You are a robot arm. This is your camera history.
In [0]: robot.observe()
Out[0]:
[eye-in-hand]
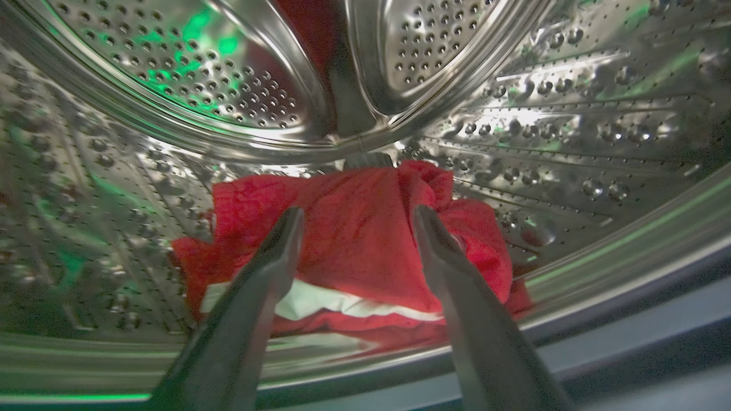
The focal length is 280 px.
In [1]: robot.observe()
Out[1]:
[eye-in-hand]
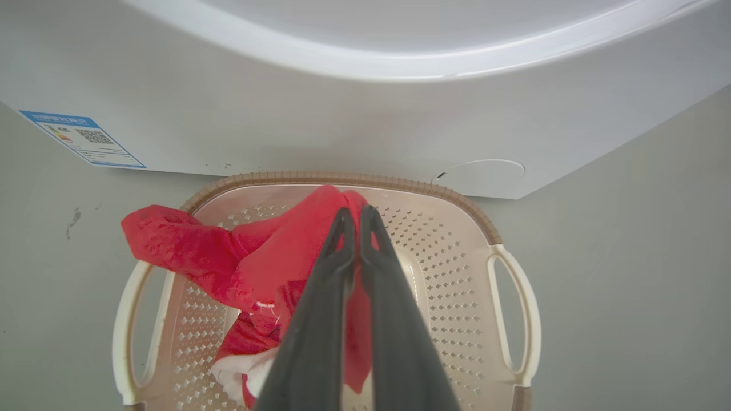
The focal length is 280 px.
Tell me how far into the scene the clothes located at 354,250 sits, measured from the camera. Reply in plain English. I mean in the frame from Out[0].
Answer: The clothes located at 354,250 sit 19.0 centimetres from the camera.
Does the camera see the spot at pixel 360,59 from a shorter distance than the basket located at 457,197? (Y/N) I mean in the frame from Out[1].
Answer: Y
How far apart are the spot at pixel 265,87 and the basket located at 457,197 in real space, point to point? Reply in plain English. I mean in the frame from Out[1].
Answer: Straight-line distance, the spot at pixel 265,87 to the basket located at 457,197: 20.4 centimetres.
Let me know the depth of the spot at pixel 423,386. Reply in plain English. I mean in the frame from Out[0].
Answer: The distance from the camera to the spot at pixel 423,386 comes out to 14.2 centimetres.
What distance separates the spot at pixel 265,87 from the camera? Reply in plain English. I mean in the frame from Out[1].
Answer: The spot at pixel 265,87 is at a depth of 22.9 centimetres.
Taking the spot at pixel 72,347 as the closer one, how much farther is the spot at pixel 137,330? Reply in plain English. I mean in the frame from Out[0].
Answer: How much farther the spot at pixel 137,330 is than the spot at pixel 72,347 from the camera: 3.2 centimetres.
